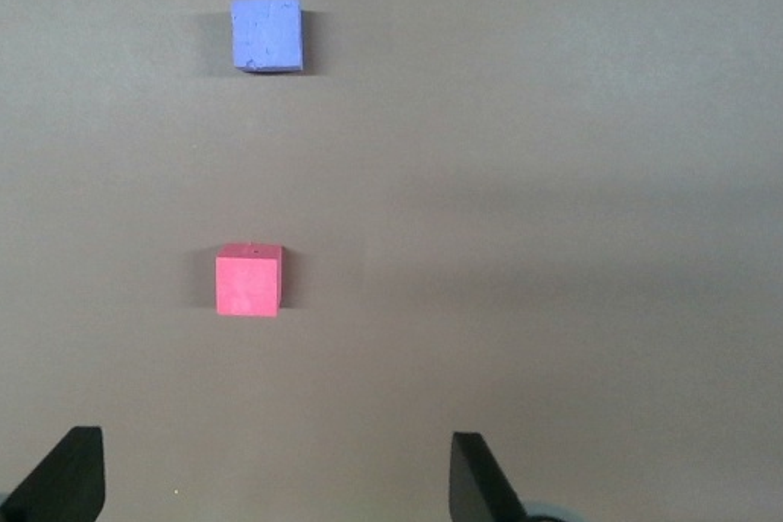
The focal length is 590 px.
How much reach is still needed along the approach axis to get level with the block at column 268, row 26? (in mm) 382 millimeters.
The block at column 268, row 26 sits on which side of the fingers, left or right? Left.
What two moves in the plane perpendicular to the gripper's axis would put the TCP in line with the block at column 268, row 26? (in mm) Left 32 millimeters / up 222 millimeters.
